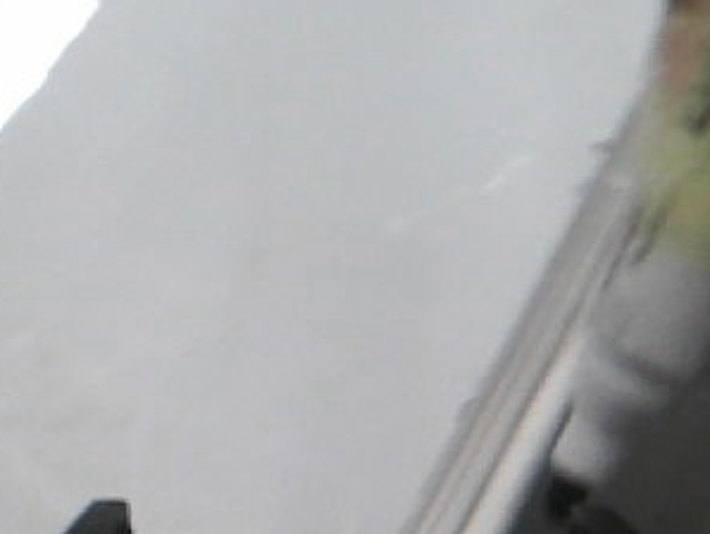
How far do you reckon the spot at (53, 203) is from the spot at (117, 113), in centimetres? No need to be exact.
~3 cm
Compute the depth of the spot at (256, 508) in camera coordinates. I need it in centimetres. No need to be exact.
Maybe 23 cm.
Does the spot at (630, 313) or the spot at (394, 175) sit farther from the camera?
Farther: the spot at (394, 175)
